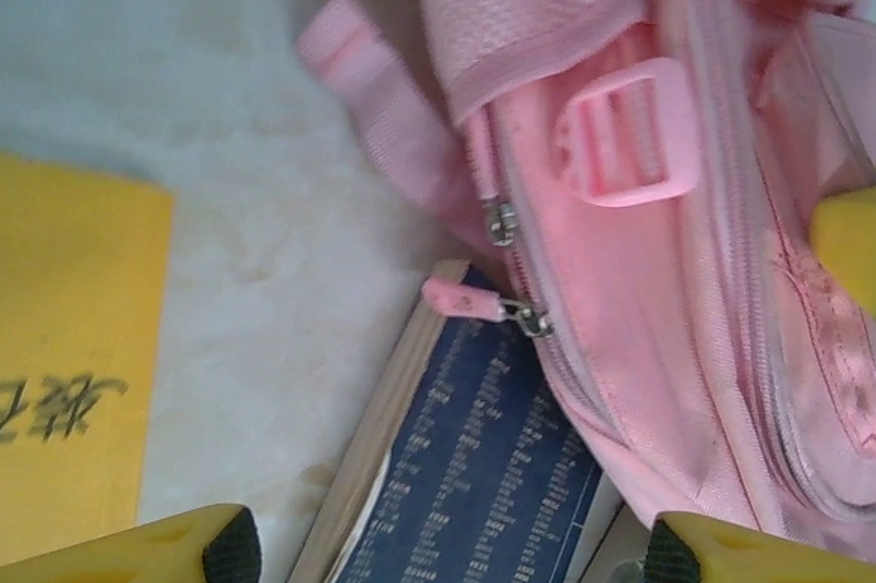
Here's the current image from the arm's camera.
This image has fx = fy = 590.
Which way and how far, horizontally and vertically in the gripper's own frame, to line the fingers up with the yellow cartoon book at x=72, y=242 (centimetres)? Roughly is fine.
Left: 9 cm; up: 3 cm
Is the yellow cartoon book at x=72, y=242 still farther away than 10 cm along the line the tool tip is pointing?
No
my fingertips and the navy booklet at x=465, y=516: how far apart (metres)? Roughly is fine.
0.14 m
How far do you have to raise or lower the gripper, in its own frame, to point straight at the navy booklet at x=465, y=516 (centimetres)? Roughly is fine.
Down: 9 cm
